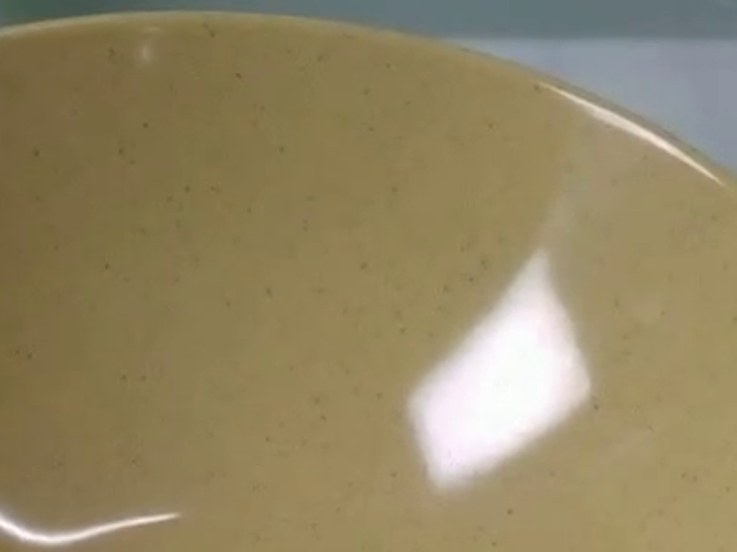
the spot at 376,134 distance from the spot at 617,447 (inches)	3.2
the spot at 327,91 depth (from camera) (inches)	13.7
the spot at 63,147 distance from lens (inches)	13.4
